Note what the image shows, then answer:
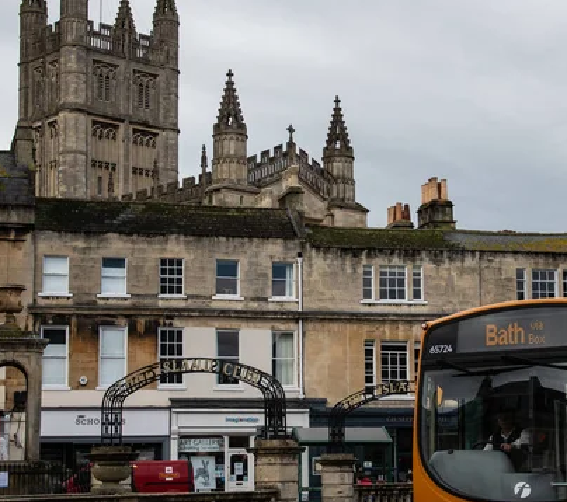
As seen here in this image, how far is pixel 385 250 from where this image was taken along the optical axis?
44.8 m

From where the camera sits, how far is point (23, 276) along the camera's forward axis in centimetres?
4170

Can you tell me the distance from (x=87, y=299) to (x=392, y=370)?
436 inches

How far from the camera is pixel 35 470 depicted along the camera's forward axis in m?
28.3

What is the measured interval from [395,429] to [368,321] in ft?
13.1

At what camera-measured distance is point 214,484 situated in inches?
1657

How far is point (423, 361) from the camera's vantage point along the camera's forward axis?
12.6 metres

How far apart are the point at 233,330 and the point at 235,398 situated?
2.38 m

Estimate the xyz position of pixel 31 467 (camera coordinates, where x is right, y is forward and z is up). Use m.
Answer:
(-5.68, 28.26, -4.89)

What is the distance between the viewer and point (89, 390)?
136ft

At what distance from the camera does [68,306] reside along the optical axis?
41843 millimetres

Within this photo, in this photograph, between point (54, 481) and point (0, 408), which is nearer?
point (54, 481)

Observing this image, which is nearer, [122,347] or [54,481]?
[54,481]

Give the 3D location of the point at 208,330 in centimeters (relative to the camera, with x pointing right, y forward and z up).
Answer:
(-259, 4304, -274)

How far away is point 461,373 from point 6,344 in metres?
17.9

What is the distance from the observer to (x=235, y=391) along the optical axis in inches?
1706

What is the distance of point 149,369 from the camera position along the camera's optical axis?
31.2m

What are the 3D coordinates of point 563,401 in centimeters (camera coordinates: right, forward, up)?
(260, 1147, -140)

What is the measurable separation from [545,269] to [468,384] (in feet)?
114

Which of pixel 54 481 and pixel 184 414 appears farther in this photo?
pixel 184 414

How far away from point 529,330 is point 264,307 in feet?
104
